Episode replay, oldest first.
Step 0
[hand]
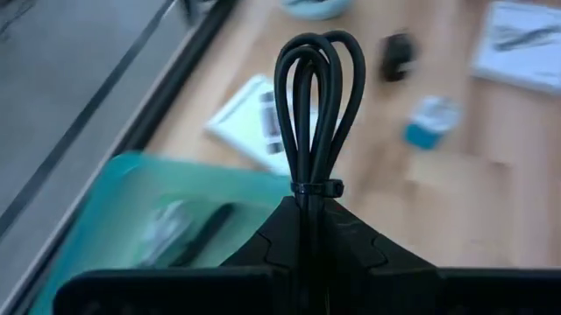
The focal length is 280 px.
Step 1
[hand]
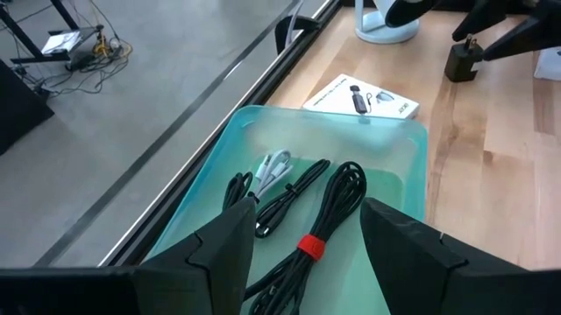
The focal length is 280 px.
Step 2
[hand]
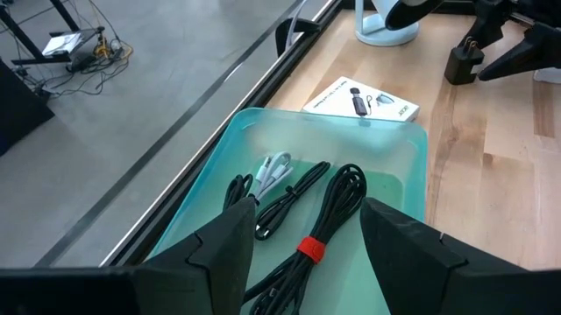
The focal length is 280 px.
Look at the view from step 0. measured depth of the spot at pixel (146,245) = 10.0 inches
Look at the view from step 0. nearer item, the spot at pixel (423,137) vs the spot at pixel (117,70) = The spot at pixel (423,137)
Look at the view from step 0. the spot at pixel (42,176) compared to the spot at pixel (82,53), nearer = The spot at pixel (42,176)
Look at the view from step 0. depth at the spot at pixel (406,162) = 11.1 inches
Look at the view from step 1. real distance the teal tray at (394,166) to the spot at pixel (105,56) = 128.6 inches
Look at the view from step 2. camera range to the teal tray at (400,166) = 11.8 inches
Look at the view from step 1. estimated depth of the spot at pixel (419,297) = 2.7 inches
